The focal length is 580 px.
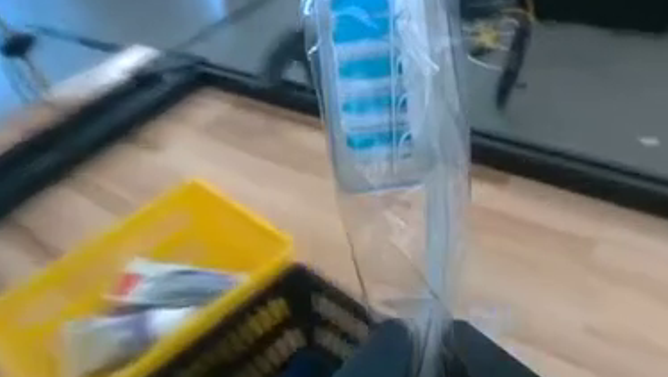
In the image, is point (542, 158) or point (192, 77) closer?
point (542, 158)

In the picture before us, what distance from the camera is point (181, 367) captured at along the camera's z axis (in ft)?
0.92

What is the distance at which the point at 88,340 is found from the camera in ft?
1.11

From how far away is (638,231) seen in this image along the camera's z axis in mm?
349

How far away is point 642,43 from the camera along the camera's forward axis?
209.4 centimetres

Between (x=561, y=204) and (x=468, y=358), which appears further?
(x=561, y=204)

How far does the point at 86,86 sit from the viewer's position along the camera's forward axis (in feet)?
2.14

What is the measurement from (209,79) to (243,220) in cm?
30.5

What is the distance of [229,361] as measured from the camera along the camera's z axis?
0.30 meters

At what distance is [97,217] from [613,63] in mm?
2008

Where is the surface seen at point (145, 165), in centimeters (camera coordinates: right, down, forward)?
(-16.4, -1.9, 52.8)

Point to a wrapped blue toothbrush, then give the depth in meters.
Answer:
(379, 79), 0.110 meters

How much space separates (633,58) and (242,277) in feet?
6.83

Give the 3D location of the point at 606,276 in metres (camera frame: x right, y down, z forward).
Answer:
(0.161, 0.051, 0.328)

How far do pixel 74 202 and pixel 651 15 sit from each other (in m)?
2.13

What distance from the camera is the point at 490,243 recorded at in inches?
14.46

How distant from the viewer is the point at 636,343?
0.949 ft

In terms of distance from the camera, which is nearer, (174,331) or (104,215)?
(174,331)
